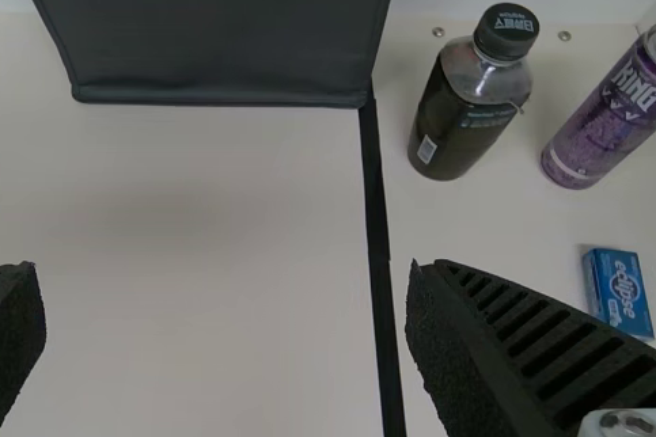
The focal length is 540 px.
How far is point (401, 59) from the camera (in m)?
0.57
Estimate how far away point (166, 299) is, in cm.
45.5
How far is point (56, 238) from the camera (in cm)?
47.7
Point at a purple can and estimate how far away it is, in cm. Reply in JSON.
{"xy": [624, 106], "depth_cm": 40.7}
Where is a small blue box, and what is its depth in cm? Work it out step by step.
Position in the image: (618, 292)
Opposite edges: (589, 300), (643, 289)
Size in the image = sqrt((643 - 589)^2 + (300 - 289)^2) = 55 px
True size ≈ 4.4 cm
Distance from the camera = focal length * true size / size in the image = 540 * 4.4 / 55 = 43.2 cm
